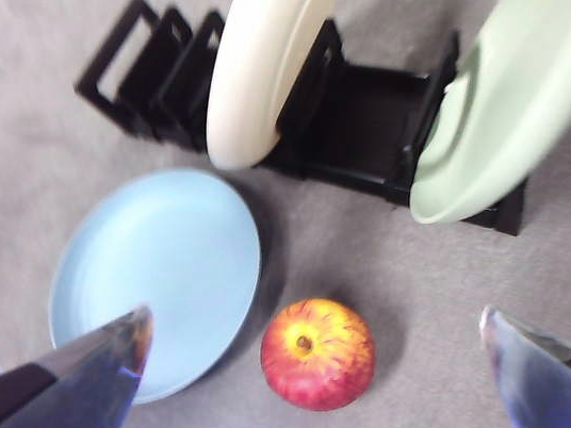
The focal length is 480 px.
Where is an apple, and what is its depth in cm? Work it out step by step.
Location: (317, 352)
Opposite edges: (261, 354), (374, 354)
Size in pixels = 374 - 261 = 113 px
Real size ~ 7.2 cm
Depth = focal length * real size / size in pixels = 480 * 7.2 / 113 = 30.6 cm
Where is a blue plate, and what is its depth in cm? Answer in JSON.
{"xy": [153, 277], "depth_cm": 42.5}
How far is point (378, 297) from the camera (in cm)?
36.0
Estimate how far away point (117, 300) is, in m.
0.43
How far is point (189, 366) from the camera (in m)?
0.37
